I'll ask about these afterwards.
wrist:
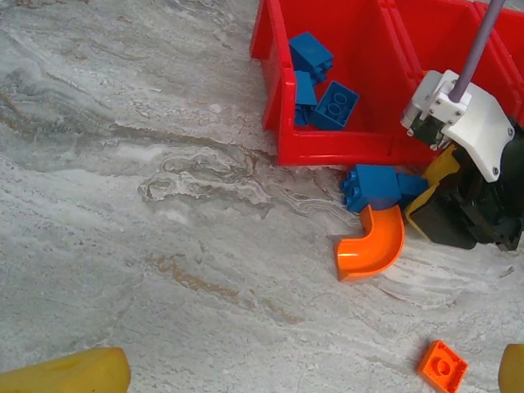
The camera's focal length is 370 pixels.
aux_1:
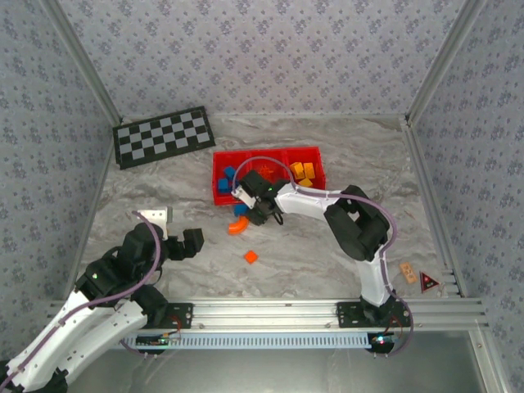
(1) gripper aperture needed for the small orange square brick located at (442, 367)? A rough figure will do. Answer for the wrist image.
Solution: About 4 cm.
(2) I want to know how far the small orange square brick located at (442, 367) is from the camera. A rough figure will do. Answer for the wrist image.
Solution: About 30 cm.
